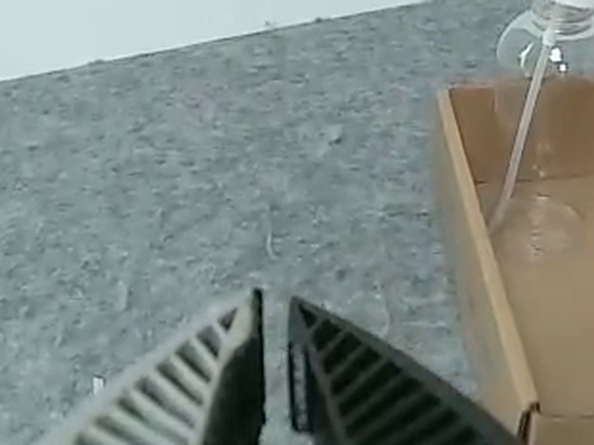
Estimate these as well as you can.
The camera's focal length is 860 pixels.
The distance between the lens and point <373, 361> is 4.5 inches.
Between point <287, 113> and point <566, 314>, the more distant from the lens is point <287, 113>.
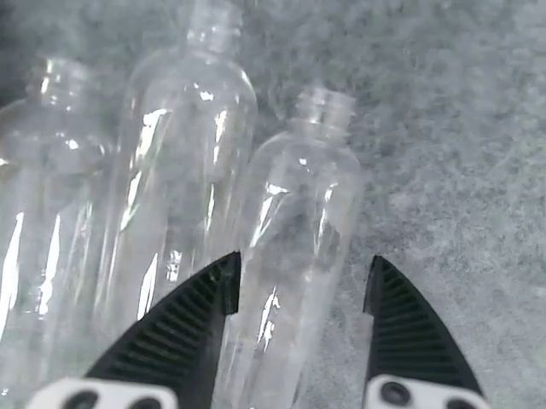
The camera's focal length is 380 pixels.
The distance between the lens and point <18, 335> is 6.8 inches.
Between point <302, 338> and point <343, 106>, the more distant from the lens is point <302, 338>.
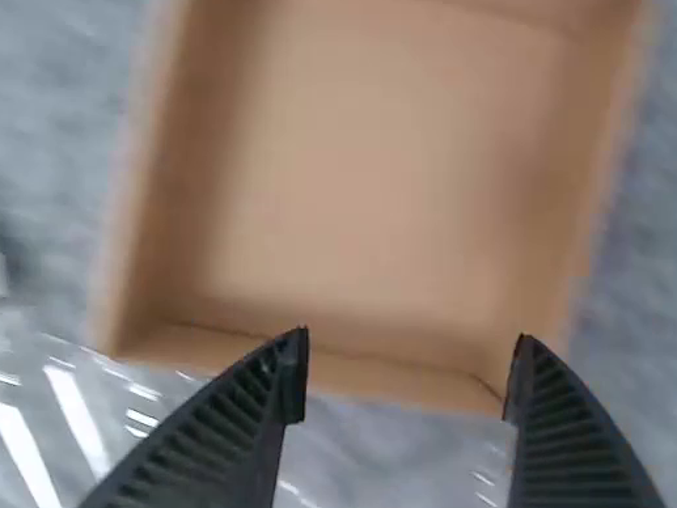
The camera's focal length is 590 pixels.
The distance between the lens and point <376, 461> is 10.3 inches.
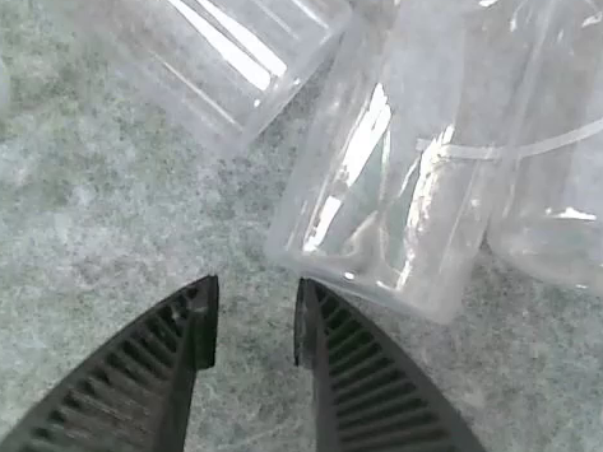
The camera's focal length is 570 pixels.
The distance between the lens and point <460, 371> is 5.8 inches.
